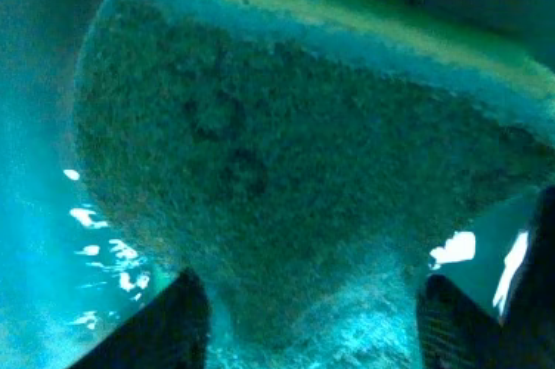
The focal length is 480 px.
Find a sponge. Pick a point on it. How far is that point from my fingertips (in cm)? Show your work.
Where the fingertips would meet: pixel (309, 299), depth: about 9.5 cm
Sponge: pixel (307, 121), depth: about 6.4 cm
Ahead = object depth - fingertip depth = 6.4 - 9.5 = -3.1 cm
Right of the fingertips: about 0.0 cm
Down from the fingertips: about -3.5 cm
Total distance = sqrt(ahead^2 + right^2 + down^2) = sqrt((-3.1)^2 + 0.0^2 + (-3.5)^2) = 4.7 cm
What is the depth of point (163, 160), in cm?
6.9
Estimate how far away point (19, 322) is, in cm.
11.5
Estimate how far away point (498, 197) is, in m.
0.07
